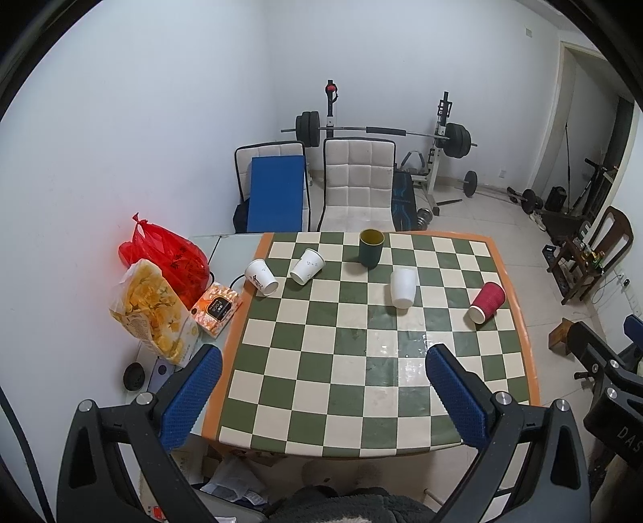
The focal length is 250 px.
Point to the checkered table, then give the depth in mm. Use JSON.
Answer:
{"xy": [361, 362], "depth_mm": 561}

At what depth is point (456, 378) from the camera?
0.271 ft

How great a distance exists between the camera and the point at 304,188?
1.341m

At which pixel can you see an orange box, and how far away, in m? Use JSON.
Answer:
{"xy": [215, 309], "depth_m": 0.608}

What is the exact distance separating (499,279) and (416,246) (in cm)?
32.6

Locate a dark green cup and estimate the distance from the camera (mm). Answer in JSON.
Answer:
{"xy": [371, 248], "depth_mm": 681}

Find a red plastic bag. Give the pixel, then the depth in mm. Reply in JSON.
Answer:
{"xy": [167, 254], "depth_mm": 597}

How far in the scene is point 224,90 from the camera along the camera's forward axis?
3.038 feet

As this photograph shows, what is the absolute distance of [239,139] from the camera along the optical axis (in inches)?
48.91

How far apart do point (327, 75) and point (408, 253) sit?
6.079 ft

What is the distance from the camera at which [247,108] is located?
125.0 cm

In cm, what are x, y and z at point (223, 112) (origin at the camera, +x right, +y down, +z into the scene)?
(-50.7, -81.7, 98.3)

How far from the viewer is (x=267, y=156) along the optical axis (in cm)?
120.7

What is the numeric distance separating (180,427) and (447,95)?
2354 millimetres

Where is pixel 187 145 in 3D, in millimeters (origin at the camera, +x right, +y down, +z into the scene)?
(-537, -503, 767)

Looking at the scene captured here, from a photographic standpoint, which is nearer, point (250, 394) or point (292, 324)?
point (250, 394)

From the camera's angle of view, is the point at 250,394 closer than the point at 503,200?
Yes

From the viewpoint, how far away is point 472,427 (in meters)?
0.065

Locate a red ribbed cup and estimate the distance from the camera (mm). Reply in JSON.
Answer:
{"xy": [487, 302], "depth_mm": 565}

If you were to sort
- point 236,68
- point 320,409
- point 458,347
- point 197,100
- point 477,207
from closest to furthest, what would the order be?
point 320,409, point 458,347, point 197,100, point 236,68, point 477,207

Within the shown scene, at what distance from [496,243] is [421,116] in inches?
53.78

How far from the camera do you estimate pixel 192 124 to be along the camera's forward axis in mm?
765

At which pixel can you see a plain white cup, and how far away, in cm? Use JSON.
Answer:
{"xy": [402, 288], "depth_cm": 62.2}
